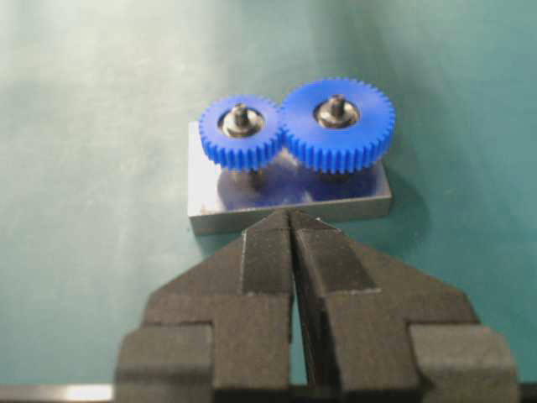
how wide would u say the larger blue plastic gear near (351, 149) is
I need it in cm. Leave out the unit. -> 7.9
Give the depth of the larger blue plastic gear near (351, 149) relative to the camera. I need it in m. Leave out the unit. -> 0.370
